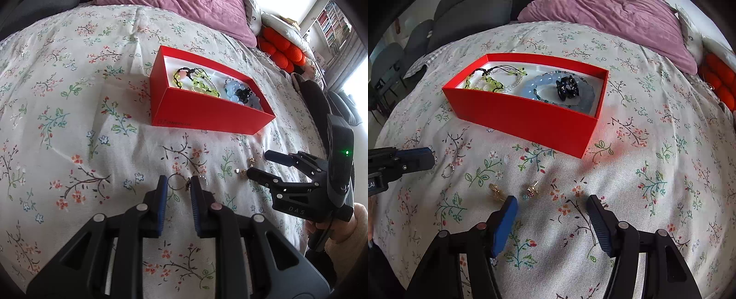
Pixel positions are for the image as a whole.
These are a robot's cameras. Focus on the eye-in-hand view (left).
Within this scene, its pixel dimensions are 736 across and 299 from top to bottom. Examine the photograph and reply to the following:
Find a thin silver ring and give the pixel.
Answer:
(176, 182)

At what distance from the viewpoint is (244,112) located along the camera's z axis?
159mm

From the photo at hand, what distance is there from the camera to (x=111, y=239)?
0.199 ft

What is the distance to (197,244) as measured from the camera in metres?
0.110

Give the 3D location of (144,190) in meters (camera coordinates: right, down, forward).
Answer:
(-0.030, 0.041, 0.120)

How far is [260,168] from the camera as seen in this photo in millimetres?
189

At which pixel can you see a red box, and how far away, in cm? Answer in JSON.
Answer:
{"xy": [207, 115], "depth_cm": 15.4}

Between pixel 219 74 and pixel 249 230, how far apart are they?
0.685ft

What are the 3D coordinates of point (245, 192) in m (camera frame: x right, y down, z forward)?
(0.089, 0.062, 0.163)

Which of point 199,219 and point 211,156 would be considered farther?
point 211,156

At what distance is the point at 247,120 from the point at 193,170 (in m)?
0.102

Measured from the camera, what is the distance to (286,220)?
15.5 centimetres

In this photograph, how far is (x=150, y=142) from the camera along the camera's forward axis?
5.62 inches

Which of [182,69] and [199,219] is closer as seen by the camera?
[199,219]

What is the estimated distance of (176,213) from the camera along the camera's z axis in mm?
120

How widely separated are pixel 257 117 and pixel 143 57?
205mm

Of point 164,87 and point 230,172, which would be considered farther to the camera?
point 230,172

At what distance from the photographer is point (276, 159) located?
191 mm

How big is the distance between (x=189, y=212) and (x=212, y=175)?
5.2cm
